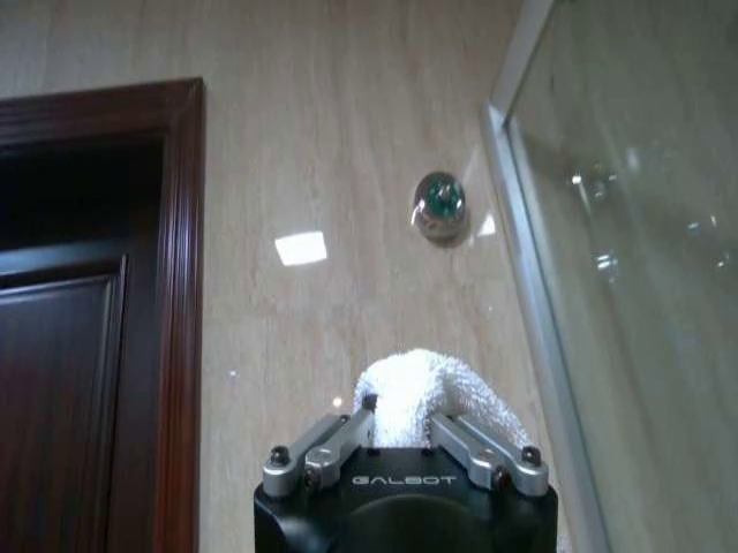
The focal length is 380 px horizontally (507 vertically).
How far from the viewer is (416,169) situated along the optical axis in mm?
655

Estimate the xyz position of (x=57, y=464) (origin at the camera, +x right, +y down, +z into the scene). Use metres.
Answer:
(-0.512, 0.219, 0.610)

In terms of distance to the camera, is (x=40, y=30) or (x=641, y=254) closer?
(x=641, y=254)

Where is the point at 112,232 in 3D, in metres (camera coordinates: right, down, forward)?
(-0.495, -0.075, 0.713)

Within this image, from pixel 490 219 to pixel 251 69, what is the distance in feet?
1.611

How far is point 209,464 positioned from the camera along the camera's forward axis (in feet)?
1.719

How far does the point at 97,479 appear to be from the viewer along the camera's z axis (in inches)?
23.66

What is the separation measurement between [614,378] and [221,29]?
81.9cm

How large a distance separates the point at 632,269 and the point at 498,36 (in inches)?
17.92

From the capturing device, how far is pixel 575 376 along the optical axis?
537 mm

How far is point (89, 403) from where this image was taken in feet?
2.085

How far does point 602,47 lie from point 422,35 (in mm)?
378

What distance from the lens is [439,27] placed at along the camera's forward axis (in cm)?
74.8

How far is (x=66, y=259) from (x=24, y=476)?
0.282m

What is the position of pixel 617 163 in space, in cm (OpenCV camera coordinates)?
(29.7, -11.1, 45.9)

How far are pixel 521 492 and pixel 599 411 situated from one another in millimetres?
471

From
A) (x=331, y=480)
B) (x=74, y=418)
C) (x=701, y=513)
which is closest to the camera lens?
(x=331, y=480)

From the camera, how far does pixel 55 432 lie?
2.056ft

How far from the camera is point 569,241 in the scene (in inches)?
21.76

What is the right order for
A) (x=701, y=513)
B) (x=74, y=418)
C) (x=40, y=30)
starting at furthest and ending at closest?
(x=40, y=30) > (x=74, y=418) > (x=701, y=513)

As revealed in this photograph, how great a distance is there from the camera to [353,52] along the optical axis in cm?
73.0

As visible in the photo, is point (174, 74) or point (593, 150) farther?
point (174, 74)

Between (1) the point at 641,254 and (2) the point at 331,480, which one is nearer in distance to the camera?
(2) the point at 331,480
